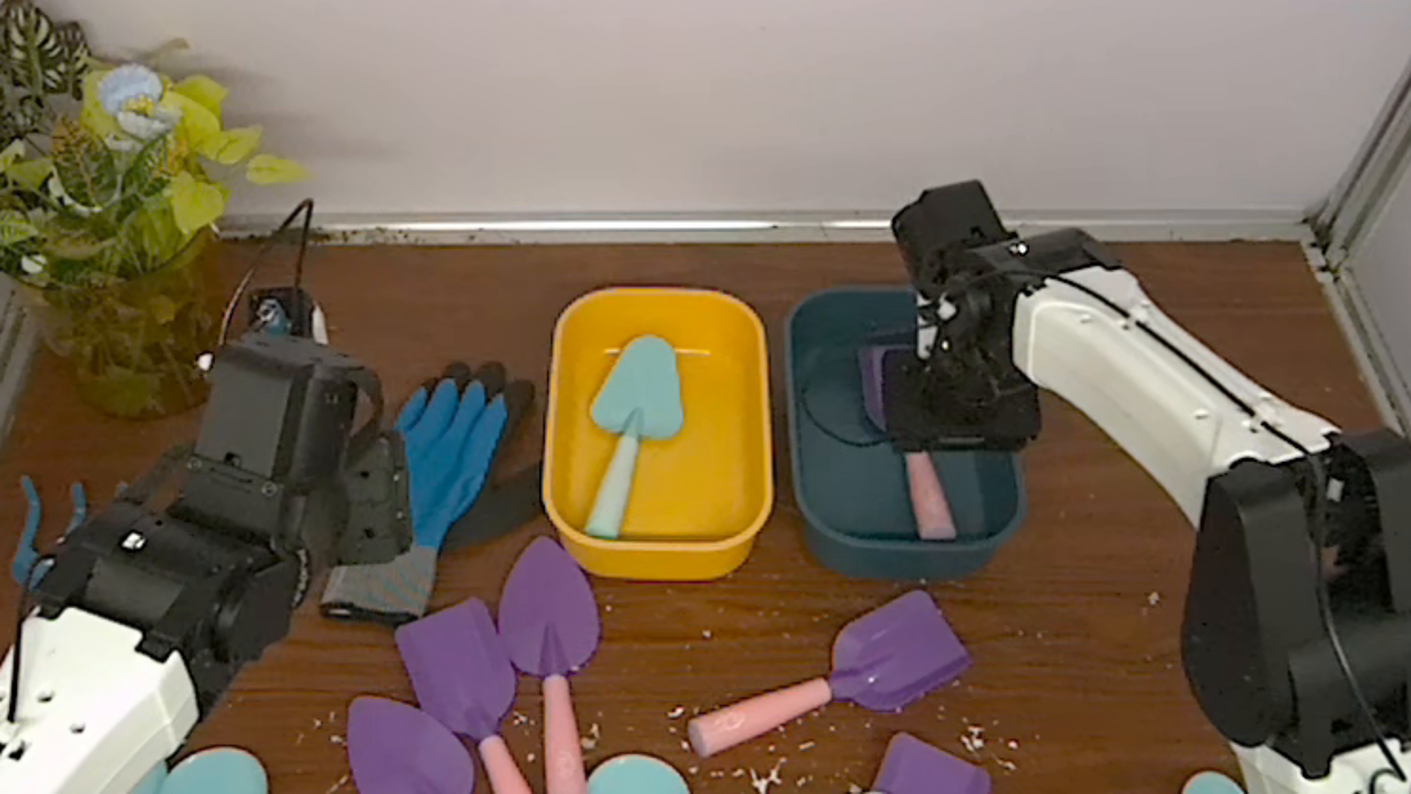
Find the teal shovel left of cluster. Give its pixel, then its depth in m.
(642, 394), 1.105 m
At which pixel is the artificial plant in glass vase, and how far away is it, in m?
(101, 181), 0.997 m
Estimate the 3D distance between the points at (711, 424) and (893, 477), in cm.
14.7
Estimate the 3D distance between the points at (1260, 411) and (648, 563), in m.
0.48
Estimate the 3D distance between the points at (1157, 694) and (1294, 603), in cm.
40.5
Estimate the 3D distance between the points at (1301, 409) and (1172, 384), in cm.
5.6
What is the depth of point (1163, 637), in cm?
97.6
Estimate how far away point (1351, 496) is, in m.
0.61
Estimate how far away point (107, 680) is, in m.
0.51
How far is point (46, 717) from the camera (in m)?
0.49
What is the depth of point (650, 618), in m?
0.99
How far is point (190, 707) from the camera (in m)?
0.54
